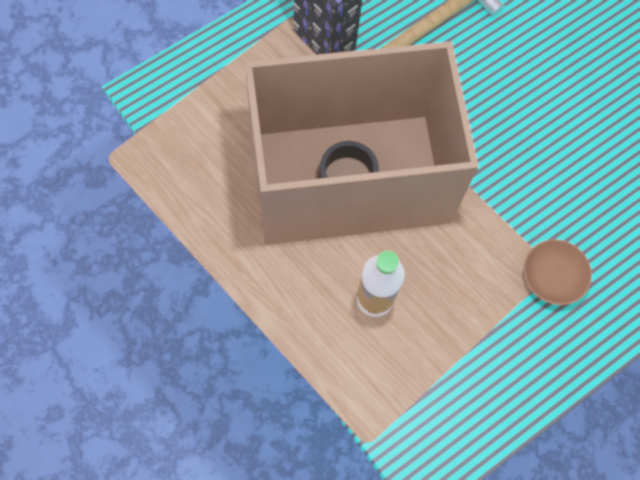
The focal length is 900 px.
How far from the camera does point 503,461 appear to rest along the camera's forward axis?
1322mm

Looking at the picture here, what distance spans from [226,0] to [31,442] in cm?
125.7

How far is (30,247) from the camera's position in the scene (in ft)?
7.248

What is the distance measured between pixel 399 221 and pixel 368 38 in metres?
0.357

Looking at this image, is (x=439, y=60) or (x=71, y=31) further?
(x=71, y=31)

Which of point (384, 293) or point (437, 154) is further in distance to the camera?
point (437, 154)

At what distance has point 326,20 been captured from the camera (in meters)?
1.412

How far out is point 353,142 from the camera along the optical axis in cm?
142.7

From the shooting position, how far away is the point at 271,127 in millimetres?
1460

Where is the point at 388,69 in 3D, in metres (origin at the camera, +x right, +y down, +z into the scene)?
(0.101, -0.252, 1.333)

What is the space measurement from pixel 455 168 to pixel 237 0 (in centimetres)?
141.5

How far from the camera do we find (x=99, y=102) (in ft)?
7.703

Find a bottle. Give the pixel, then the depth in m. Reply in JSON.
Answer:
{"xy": [380, 284], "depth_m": 1.252}

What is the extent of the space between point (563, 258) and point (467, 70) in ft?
1.197

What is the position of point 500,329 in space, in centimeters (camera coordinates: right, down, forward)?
(27.8, 13.8, 138.9)

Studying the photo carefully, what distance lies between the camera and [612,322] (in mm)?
1399

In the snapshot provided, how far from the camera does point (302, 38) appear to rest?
5.044ft

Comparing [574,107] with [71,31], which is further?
[71,31]
